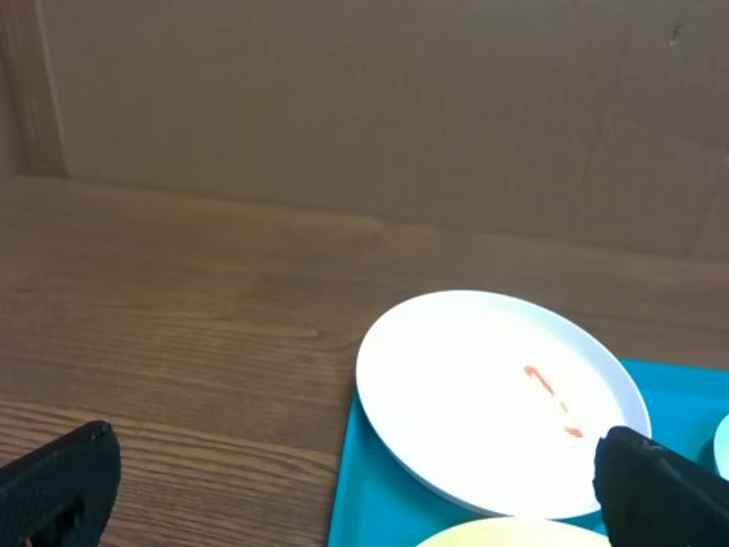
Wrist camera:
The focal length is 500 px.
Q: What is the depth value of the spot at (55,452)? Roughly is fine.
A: Estimated at 0.08 meters.
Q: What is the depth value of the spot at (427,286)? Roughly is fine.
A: Estimated at 0.48 meters.
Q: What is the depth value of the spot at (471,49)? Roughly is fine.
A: Estimated at 0.52 meters.
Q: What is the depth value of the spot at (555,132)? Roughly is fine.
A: Estimated at 0.55 meters.
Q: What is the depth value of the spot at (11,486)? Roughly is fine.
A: Estimated at 0.07 meters.
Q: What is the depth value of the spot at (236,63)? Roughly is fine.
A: Estimated at 0.55 meters.
